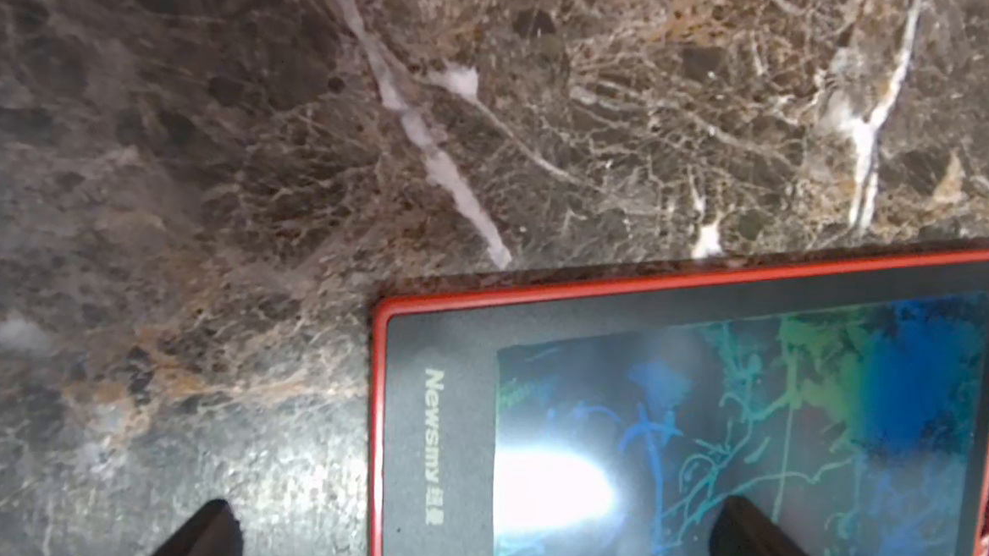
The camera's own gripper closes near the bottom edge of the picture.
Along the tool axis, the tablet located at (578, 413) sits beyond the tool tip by 4.2 cm.
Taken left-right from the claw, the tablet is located 2.6 cm right.
